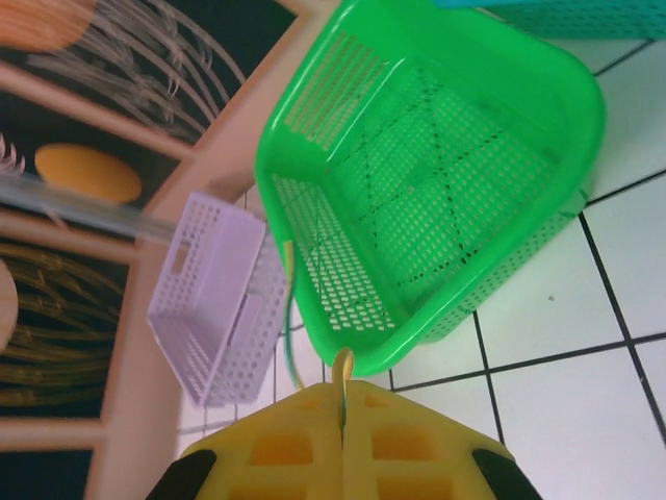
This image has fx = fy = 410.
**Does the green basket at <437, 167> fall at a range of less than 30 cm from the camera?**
No.

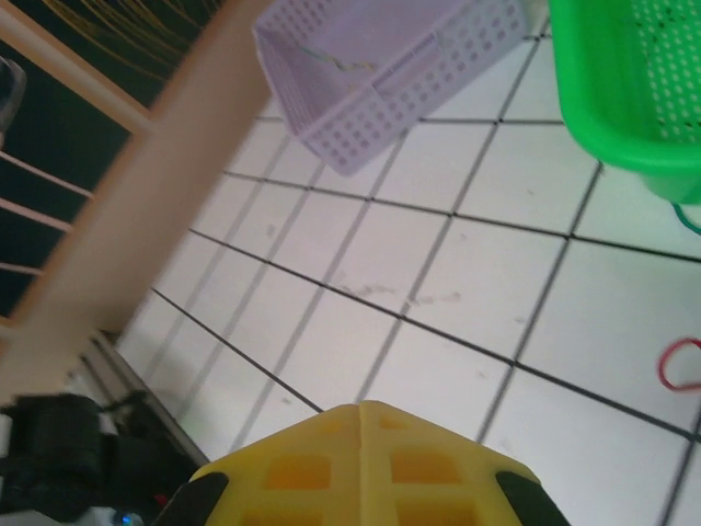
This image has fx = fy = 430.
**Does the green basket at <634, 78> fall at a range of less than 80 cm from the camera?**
Yes.

